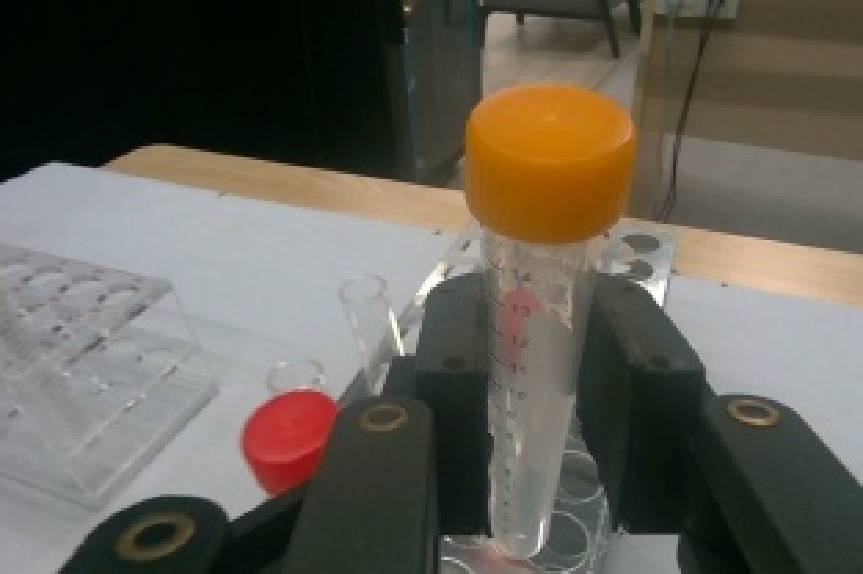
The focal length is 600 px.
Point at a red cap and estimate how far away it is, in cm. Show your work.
Pixel: (290, 423)
Edges: (264, 488), (302, 390)
Size in the image = √((302 − 264)² + (488 − 390)²) = 105 px
Actual size ≈ 2.1 cm
Distance from the camera = focal length × actual size / size in the image = 600 × 2.1 / 105 = 12.0 cm
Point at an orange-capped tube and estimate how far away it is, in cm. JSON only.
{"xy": [550, 131], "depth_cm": 6.4}
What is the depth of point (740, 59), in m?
1.29
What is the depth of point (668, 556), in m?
0.24
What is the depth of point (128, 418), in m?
0.28
